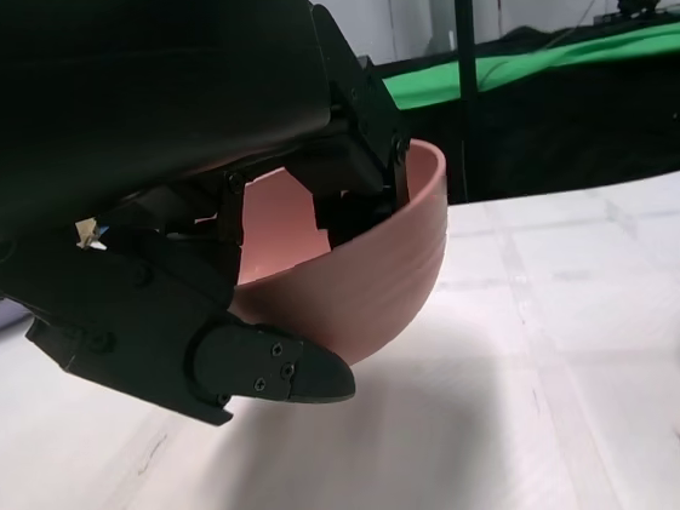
If I'm looking through this camera, how far away is the point at (287, 508)?
17.4cm.
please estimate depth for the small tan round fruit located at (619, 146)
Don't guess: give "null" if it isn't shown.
null
Give the pixel coordinates of a bowl. Don't guess: give "null" if it isn't shown.
(358, 267)
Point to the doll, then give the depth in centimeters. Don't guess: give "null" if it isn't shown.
null
How far off is the point at (215, 393) from the point at (540, 504)?
11.9cm.
